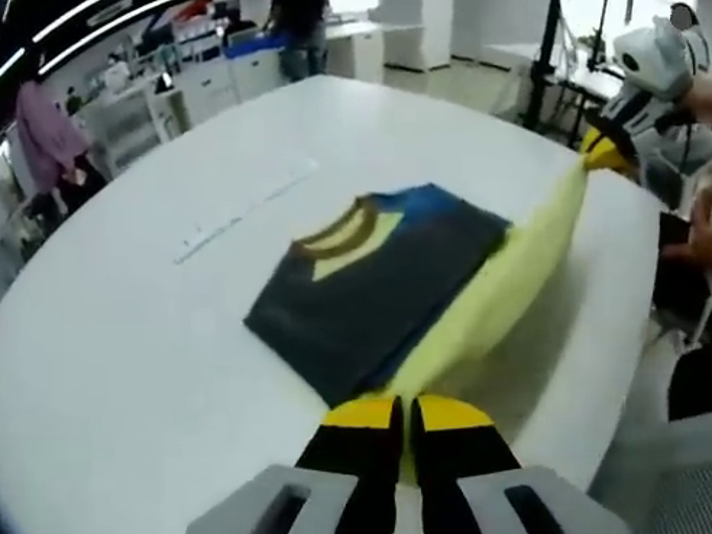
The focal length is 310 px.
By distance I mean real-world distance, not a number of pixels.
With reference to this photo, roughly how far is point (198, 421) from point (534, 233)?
0.36 meters

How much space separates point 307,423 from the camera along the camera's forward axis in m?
0.26

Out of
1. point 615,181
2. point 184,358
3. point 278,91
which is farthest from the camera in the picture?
point 278,91

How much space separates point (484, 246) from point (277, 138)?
52.7cm

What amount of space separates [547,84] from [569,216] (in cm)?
69.9

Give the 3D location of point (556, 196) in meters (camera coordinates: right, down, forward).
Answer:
(0.175, -0.064, 0.225)

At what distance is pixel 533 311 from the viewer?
0.985ft

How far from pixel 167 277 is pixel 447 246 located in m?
0.40

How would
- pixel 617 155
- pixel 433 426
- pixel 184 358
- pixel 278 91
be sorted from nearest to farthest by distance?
pixel 433 426 → pixel 617 155 → pixel 184 358 → pixel 278 91

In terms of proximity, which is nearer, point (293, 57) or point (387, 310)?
point (387, 310)

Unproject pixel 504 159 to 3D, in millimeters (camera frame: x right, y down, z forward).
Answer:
(276, -206, 509)

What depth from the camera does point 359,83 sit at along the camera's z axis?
886 mm

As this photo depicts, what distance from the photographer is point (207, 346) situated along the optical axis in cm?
32.2

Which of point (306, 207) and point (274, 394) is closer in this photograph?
point (274, 394)

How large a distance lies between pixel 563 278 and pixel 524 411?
0.18 m

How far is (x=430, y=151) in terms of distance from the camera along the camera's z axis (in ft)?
1.78

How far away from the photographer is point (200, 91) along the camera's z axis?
69.09 inches

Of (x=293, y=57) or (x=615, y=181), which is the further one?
(x=293, y=57)

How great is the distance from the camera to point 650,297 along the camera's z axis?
27.6 cm

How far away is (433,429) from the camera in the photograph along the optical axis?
0.275ft

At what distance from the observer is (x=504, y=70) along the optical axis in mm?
3699

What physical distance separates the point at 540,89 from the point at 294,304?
845 millimetres

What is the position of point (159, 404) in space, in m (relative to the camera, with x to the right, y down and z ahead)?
(-0.234, 0.155, 0.276)
